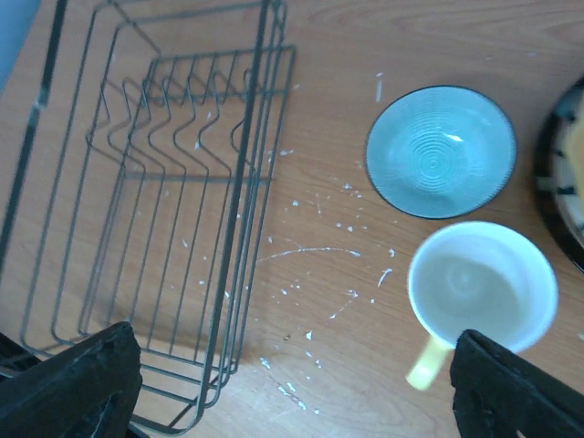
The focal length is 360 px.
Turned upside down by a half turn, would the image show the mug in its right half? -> No.
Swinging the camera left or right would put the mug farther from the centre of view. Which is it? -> Left.
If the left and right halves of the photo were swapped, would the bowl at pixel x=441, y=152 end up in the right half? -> No.
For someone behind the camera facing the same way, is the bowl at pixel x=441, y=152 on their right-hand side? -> Yes.
